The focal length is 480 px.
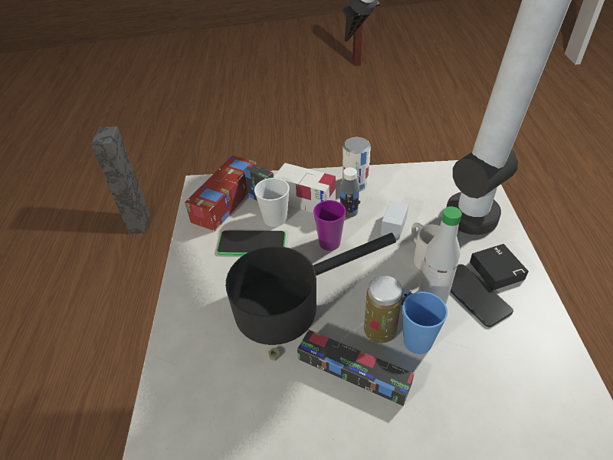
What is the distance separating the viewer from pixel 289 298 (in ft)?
3.20

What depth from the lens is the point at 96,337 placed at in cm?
196.8

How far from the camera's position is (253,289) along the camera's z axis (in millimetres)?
996

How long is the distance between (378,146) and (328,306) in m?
2.03

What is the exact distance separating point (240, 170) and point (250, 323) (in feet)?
1.48

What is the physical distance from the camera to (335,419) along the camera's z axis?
79.8cm

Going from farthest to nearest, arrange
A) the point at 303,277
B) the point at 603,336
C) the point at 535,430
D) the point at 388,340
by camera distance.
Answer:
1. the point at 603,336
2. the point at 303,277
3. the point at 388,340
4. the point at 535,430

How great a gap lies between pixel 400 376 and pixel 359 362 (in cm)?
7.2

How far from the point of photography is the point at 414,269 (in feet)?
3.35

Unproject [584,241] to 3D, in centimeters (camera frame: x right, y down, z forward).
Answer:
(129.8, 5.2, 224.0)

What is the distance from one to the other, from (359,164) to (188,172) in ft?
5.86

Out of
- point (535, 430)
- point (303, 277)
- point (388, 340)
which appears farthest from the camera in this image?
point (303, 277)

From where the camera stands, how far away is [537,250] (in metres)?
2.21

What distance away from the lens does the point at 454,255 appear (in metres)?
0.85

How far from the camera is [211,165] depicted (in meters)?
2.77

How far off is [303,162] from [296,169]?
1614 mm

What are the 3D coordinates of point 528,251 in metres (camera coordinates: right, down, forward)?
(0.484, 0.048, 1.045)

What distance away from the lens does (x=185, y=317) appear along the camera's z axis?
958 mm

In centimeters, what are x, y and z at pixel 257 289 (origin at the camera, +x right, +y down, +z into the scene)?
(-10.3, 12.3, 99.5)

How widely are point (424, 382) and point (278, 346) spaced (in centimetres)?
27.2

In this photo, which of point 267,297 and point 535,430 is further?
point 267,297

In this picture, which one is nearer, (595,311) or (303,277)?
(303,277)

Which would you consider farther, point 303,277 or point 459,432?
point 303,277
